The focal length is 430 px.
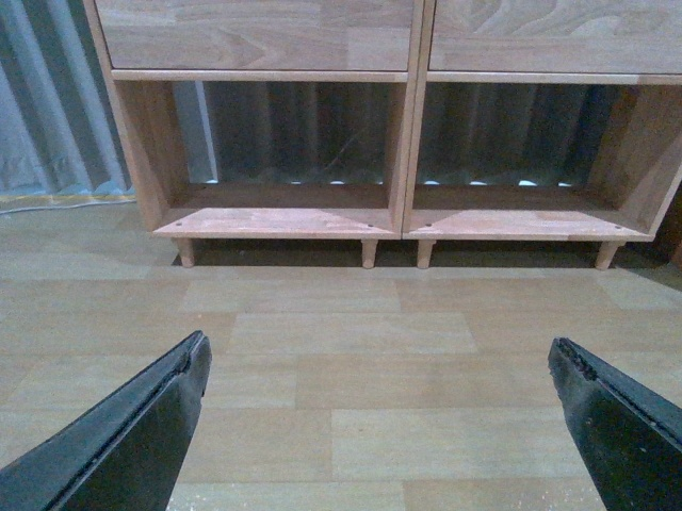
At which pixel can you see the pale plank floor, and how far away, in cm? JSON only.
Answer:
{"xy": [352, 320], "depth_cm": 92.2}

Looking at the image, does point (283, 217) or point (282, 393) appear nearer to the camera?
point (282, 393)

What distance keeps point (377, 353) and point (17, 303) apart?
0.809 metres

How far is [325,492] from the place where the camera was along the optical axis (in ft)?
1.967

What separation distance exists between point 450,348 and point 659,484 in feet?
2.668

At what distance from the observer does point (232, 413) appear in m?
0.712

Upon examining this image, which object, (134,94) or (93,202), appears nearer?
(134,94)

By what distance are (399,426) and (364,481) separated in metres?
0.112

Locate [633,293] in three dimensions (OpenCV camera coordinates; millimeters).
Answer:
(707, 76, 1018)

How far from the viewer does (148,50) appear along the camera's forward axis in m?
0.788

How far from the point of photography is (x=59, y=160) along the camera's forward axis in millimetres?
1304

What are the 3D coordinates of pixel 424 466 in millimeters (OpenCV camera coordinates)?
(126, 309, 636)

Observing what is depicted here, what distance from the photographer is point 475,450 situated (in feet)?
2.162

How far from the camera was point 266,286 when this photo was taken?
1022 mm

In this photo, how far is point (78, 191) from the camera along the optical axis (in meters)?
1.366

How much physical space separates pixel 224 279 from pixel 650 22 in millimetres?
1010

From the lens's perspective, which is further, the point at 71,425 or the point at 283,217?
the point at 283,217

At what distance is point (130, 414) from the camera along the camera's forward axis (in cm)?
7.2
